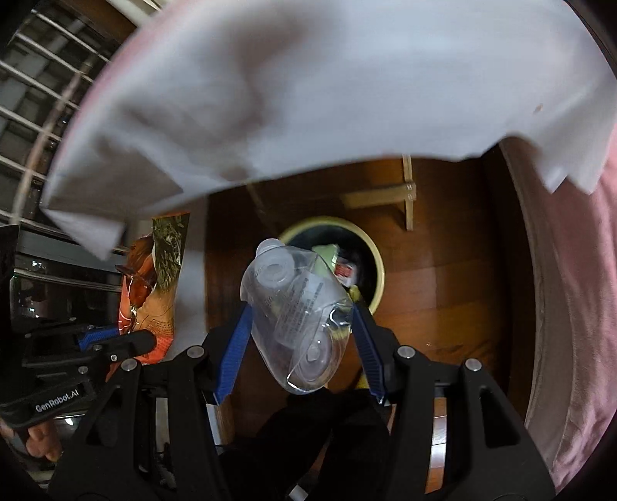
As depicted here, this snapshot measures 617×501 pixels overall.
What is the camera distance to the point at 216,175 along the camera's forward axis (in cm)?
23.3

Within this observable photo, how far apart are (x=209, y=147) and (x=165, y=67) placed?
0.092 metres

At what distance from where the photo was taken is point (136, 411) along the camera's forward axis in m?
0.047

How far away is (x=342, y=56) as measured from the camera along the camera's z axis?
0.334 ft

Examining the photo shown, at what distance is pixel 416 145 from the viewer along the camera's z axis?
18.5 centimetres

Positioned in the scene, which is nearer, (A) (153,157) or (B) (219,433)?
(A) (153,157)

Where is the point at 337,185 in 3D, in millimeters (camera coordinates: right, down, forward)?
(127, -213, 837)

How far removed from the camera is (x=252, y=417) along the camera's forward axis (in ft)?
2.533

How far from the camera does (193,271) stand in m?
0.799

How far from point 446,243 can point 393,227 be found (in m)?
0.185

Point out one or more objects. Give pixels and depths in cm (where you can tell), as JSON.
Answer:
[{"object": "clear plastic blister pack", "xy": [297, 308]}, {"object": "big white sheet", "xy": [308, 96], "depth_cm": 13.9}, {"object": "round bin", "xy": [375, 254]}, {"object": "wooden floor", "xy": [444, 308], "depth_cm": 62.0}]

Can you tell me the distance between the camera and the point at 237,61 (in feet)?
0.333

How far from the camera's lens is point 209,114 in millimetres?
145

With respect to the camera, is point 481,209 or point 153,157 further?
point 481,209

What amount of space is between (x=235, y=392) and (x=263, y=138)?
0.965m

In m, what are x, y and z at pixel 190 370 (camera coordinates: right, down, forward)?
(-0.039, 0.044, 0.068)

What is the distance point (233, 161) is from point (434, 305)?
26.84 inches

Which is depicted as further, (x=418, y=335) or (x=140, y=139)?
(x=418, y=335)
